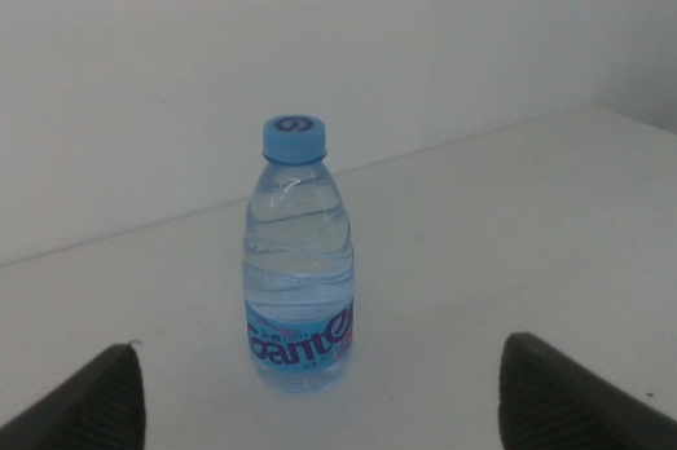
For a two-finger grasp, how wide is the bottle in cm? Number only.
6.0

